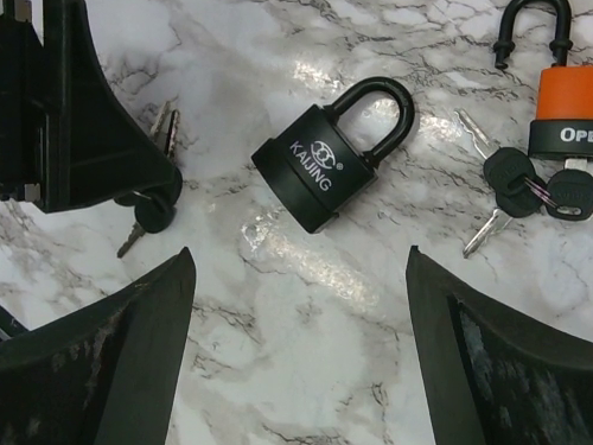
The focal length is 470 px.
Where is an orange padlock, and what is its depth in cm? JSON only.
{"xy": [586, 96], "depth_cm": 20.7}
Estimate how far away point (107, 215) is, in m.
0.331
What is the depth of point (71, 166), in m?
0.228
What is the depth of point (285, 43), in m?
0.281
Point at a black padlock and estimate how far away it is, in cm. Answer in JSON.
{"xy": [321, 167], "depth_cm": 24.6}
